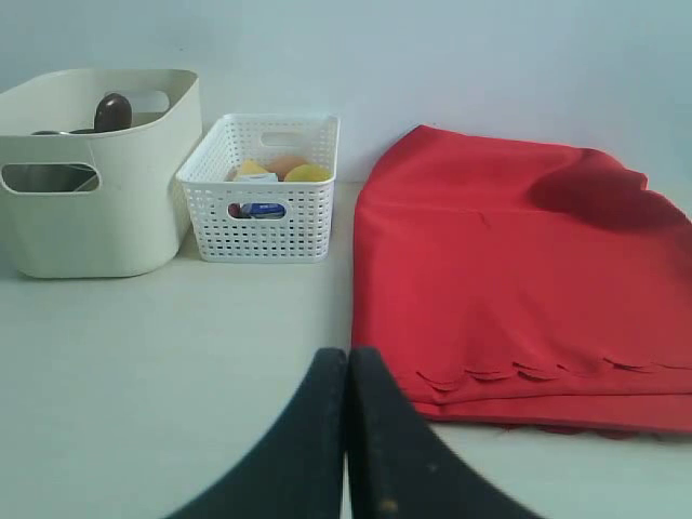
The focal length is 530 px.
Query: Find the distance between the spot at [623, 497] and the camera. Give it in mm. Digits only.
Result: 308
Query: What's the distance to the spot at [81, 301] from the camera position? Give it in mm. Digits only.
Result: 464
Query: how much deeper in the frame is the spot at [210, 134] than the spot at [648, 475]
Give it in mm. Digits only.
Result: 268
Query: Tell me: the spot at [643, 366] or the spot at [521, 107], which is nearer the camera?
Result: spot at [643, 366]
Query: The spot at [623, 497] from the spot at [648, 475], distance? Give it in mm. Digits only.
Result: 26
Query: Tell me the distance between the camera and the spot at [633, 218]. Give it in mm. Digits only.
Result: 547
